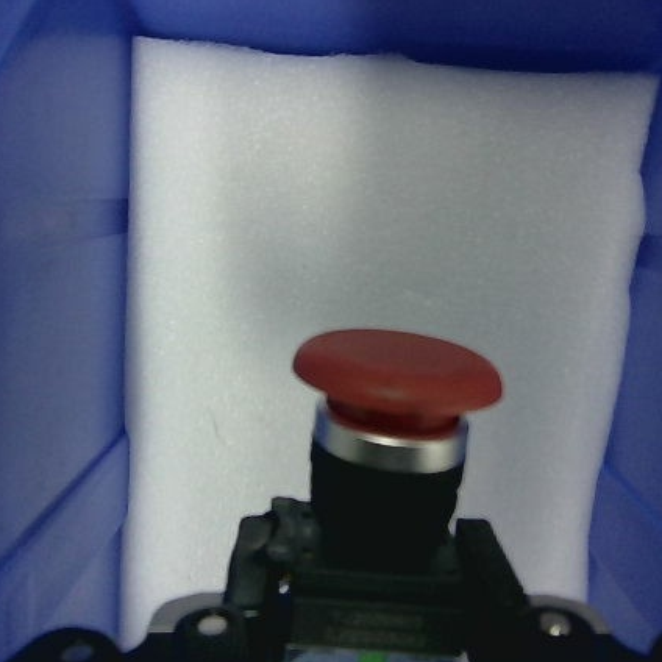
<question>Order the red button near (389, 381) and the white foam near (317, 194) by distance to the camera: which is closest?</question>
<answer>red button</answer>
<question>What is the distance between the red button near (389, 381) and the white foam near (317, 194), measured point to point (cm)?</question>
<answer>12.2</answer>
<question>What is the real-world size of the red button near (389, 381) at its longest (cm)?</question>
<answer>4.1</answer>
